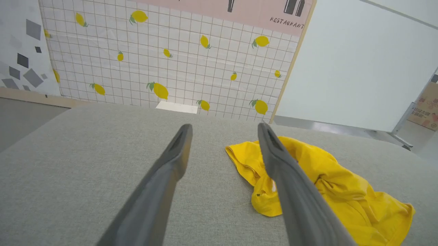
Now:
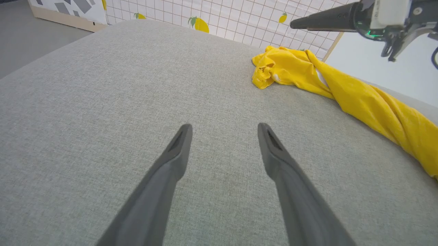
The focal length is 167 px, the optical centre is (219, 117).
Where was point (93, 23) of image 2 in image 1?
[46, 95]
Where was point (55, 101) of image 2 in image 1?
out of view
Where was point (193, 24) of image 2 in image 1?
[151, 89]
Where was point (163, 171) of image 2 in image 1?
on the gripper
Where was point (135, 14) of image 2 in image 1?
[91, 84]
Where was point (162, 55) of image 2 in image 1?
[105, 157]
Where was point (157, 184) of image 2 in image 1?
on the gripper
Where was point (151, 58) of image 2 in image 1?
[92, 165]
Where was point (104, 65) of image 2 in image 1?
[35, 188]
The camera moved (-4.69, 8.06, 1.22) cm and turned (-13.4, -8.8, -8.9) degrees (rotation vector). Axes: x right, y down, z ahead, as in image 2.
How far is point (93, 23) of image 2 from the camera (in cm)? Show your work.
In image 1: (46, 95)
Lens distortion: too large to triangulate
Estimated depth ≈ 95.6 cm
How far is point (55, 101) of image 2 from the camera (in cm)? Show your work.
In image 1: out of view, so can't triangulate
Estimated depth ≈ 18.2 cm
